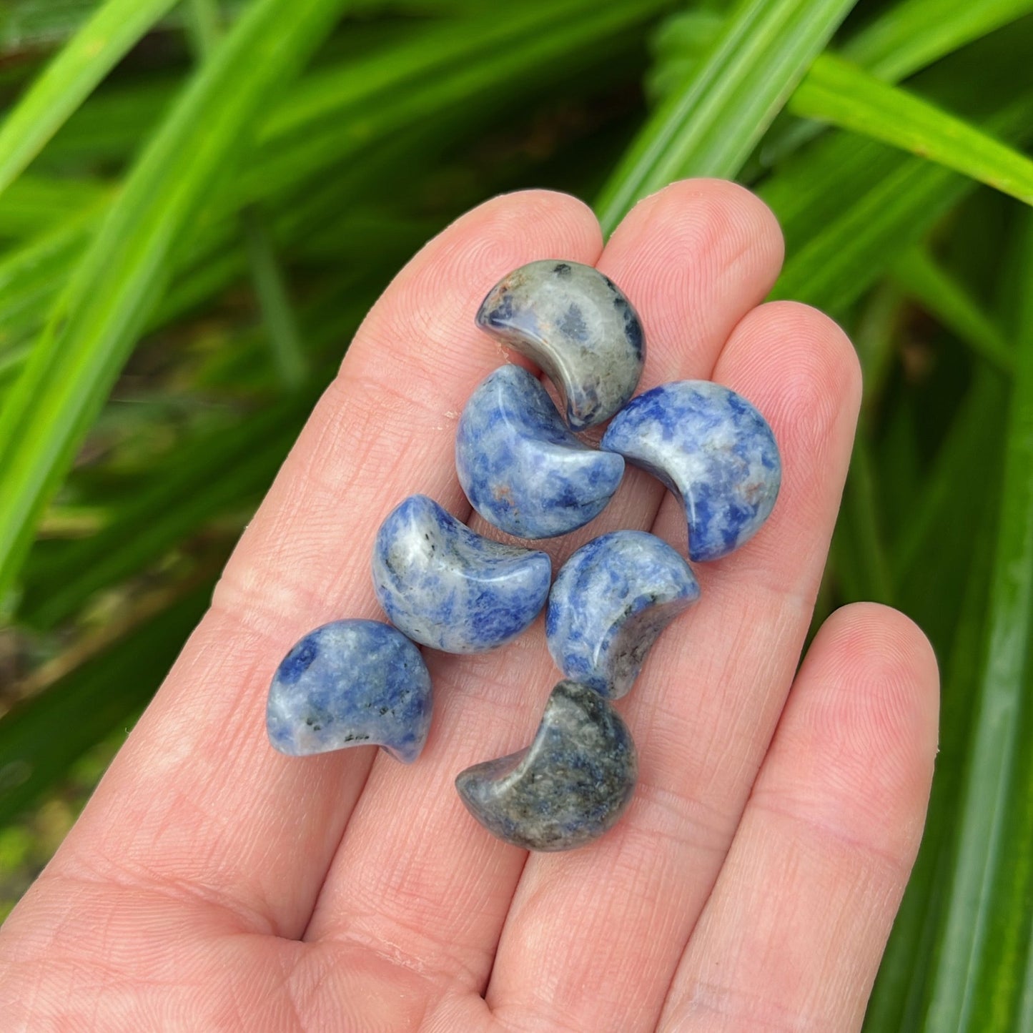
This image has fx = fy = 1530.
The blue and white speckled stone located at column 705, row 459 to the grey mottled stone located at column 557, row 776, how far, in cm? 3.4 centimetres.
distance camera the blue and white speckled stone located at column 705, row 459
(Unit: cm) 15.1 centimetres.
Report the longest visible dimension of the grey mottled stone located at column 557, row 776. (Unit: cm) 1.7 centimetres.
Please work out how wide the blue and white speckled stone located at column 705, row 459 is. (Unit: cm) 1.1 centimetres.
